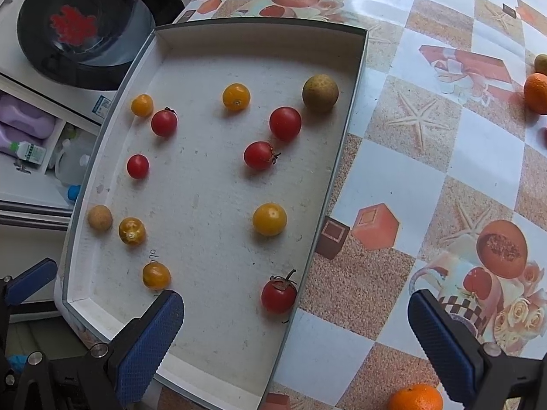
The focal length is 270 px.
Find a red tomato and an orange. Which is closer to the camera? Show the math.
Red tomato: pixel (285, 120), depth ≈ 17.0 cm
Orange: pixel (414, 407), depth ≈ 12.5 cm
Compare the depths: 12.5 < 17.0
Closer to the camera: orange
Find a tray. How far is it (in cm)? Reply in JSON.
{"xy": [198, 196], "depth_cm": 19.4}
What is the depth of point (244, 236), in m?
0.18
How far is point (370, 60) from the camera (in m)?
0.19
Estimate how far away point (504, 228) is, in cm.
15.5
